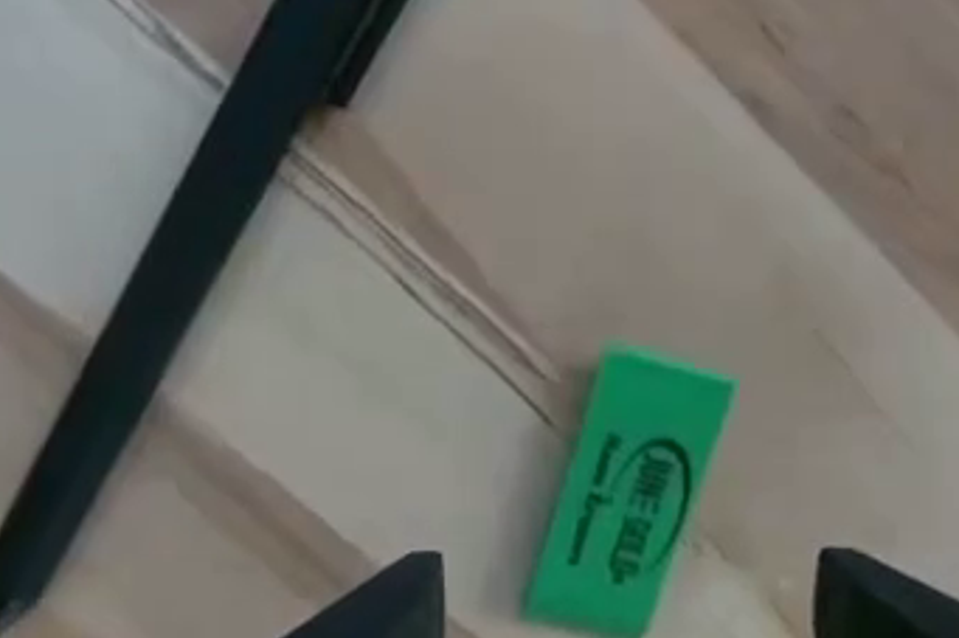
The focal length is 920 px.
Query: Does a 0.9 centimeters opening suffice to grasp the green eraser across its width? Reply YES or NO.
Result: NO.
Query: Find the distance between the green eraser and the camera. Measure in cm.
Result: 13.3 centimeters.
